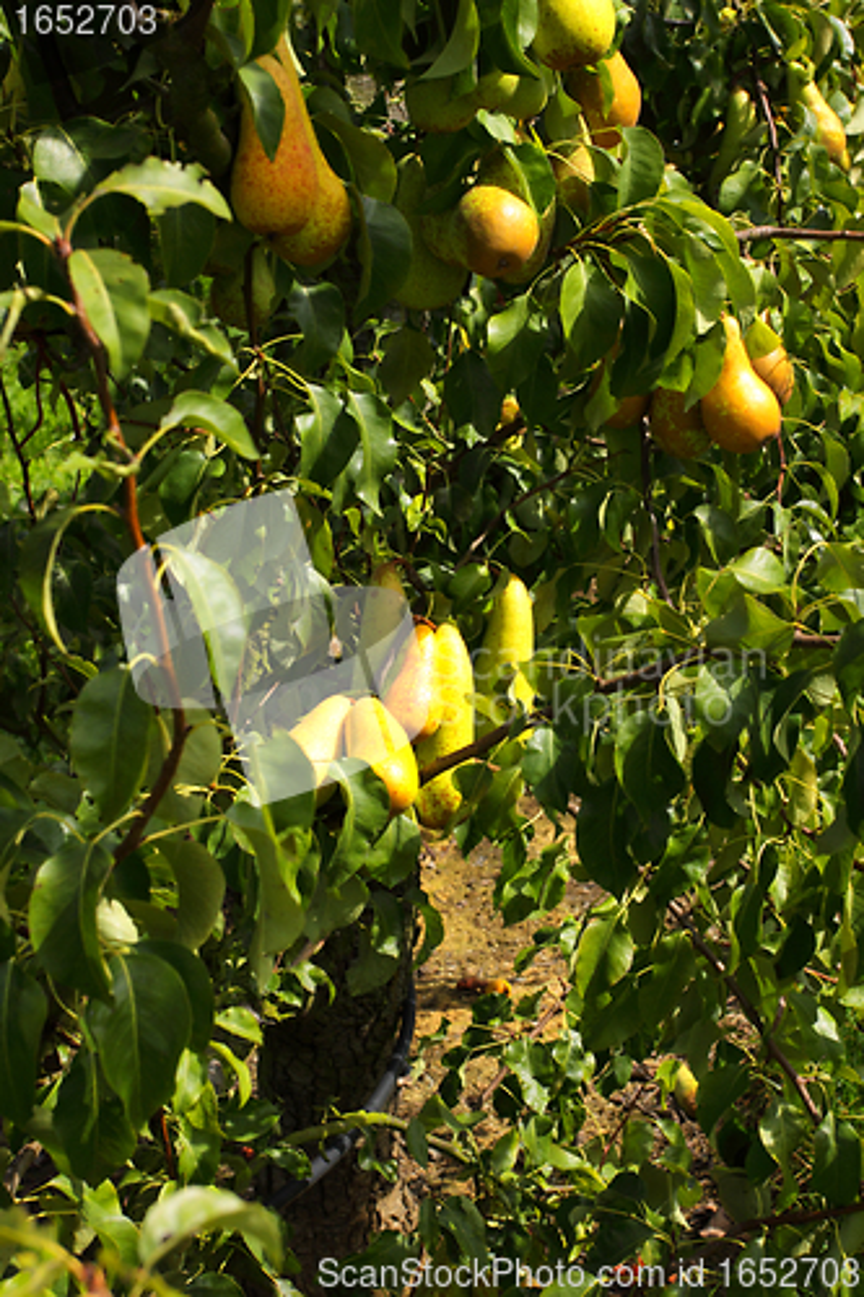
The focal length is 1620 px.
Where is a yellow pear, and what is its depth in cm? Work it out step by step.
Location: (323, 208)
Edge pixels: (284, 42), (320, 263)
Size in pixels = sqrt((320 - 284)**2 + (263 - 42)**2) = 224 px
Actual size ~ 11.9 cm
Depth = focal length * actual size / size in pixels = 1620 * 11.9 / 224 = 86.1 cm
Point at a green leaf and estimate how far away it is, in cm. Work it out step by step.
Location: (141, 1031)
Edge pixels: (138, 1127), (144, 950)
Size in pixels = sqrt((144 - 138)**2 + (1127 - 950)**2) = 177 px
Actual size ~ 7.3 cm
Depth = focal length * actual size / size in pixels = 1620 * 7.3 / 177 = 66.8 cm
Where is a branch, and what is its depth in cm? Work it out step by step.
Location: (748, 1010)
Edge pixels: (673, 901), (821, 1119)
Size in pixels = sqrt((821 - 673)**2 + (1119 - 901)**2) = 263 px
Actual size ~ 17.2 cm
Depth = focal length * actual size / size in pixels = 1620 * 17.2 / 263 = 105.9 cm
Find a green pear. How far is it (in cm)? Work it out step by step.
Location: (450, 727)
Edge pixels: (437, 826), (457, 629)
Size in pixels = sqrt((457 - 437)**2 + (826 - 629)**2) = 198 px
Actual size ~ 12.7 cm
Depth = focal length * actual size / size in pixels = 1620 * 12.7 / 198 = 103.9 cm
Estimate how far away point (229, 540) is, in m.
0.866
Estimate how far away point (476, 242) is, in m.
0.898
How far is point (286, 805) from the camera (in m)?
0.689
